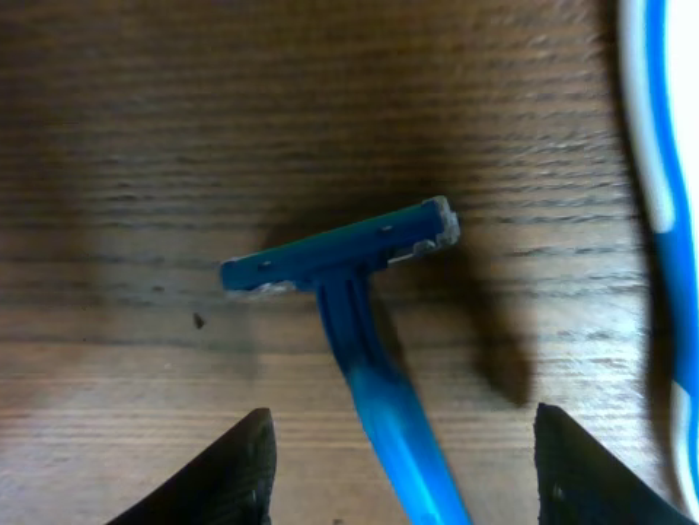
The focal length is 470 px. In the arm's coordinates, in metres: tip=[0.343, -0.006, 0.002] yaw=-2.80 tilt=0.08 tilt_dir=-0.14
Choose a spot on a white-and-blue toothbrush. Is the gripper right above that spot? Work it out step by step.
White-and-blue toothbrush: pixel (670, 37)
Going straight down, the gripper lands at: (392, 434)
Gap right in the image ≈ 0.040 m
Gap up in the image ≈ 0.073 m
Image right, in the arm's axes = (cos(yaw), sin(yaw)) = (cos(-2.80), sin(-2.80)) = (-0.942, -0.335)
Image up, in the arm's axes = (-sin(yaw), cos(yaw)) = (0.335, -0.942)
Move = gap right × image right + gap up × image up = 0.040 × (-0.942, -0.335) + 0.073 × (0.335, -0.942) = (-0.013, -0.082) m
Goal = tip + move = (0.343, -0.006) + (-0.013, -0.082) = (0.330, -0.088) m
Length of the move = √((-0.013)² + (-0.082)²) = 0.083 m
Lined up (within 0.02 m)? 0.083 ≥ 0.02, so no
